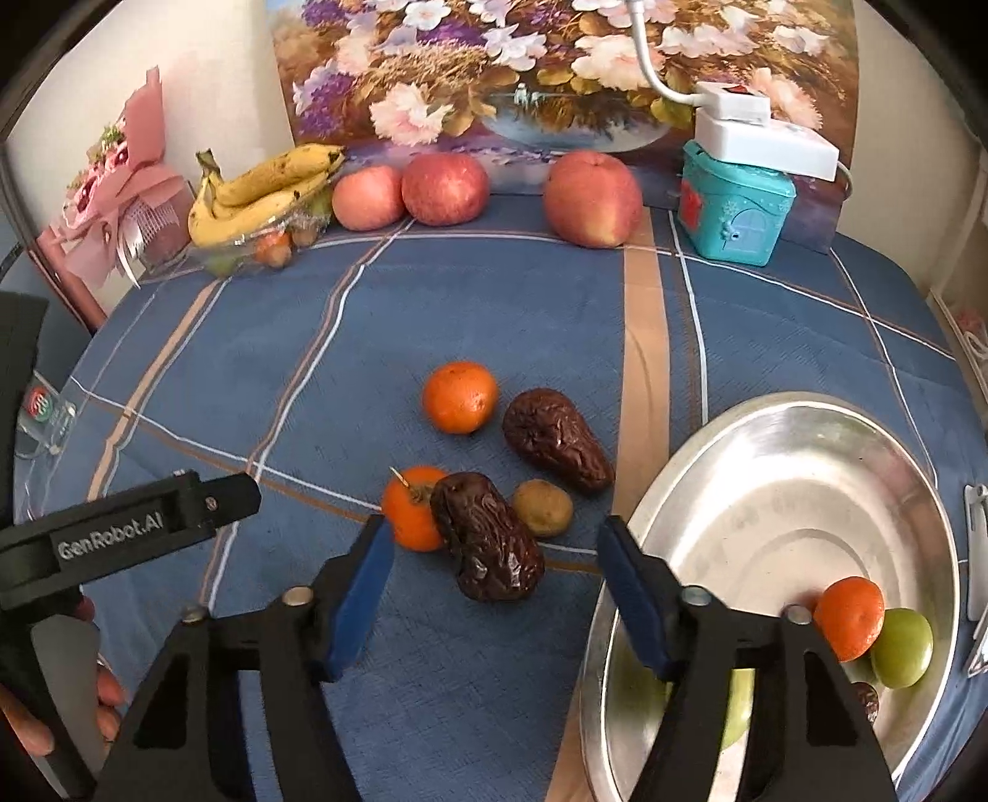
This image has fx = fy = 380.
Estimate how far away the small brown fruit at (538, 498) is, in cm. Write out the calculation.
True size: about 2.7 cm
Endpoints: (523, 481), (565, 531)
Size in pixels = sqrt((565 - 523)^2 + (531 - 481)^2) = 65 px
Distance = focal length * true size / size in pixels = 380 * 2.7 / 65 = 15.8 cm
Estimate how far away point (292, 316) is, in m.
0.259
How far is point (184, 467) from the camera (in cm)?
19.9
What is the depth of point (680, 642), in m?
0.061
